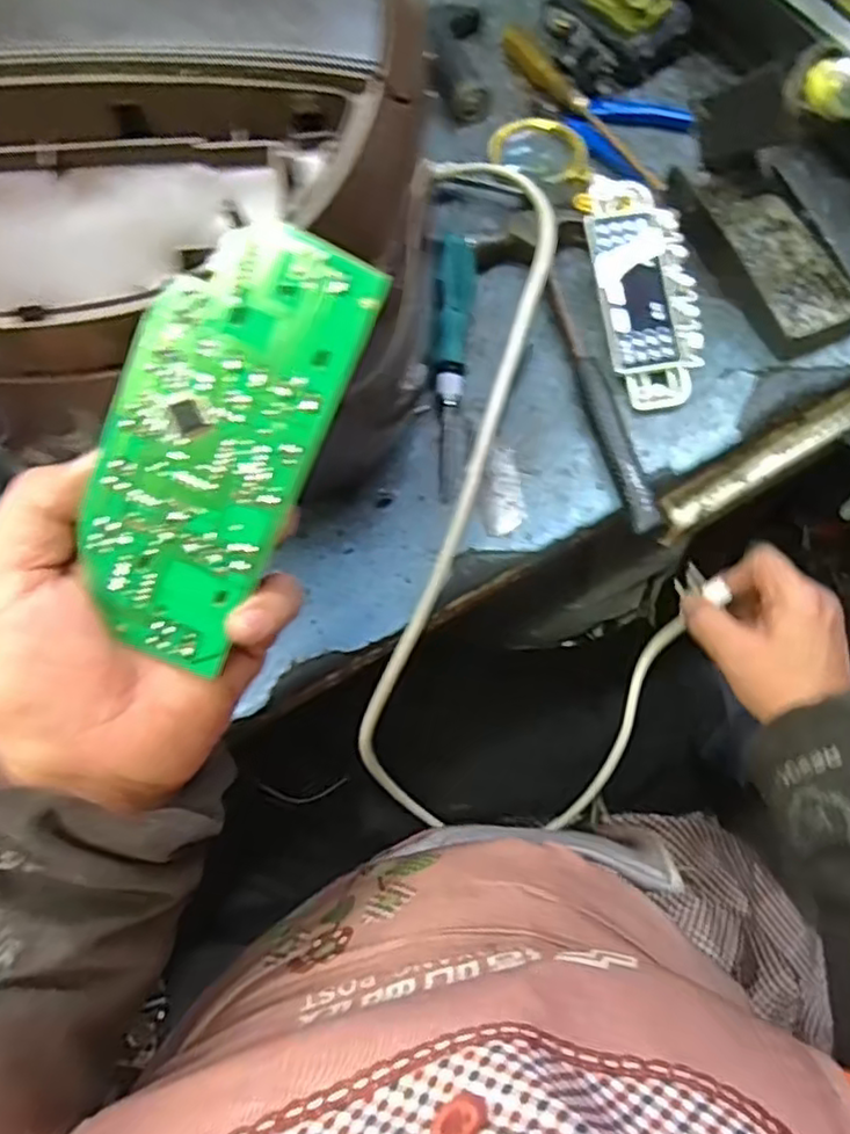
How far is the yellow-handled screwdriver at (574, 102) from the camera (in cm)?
57.0
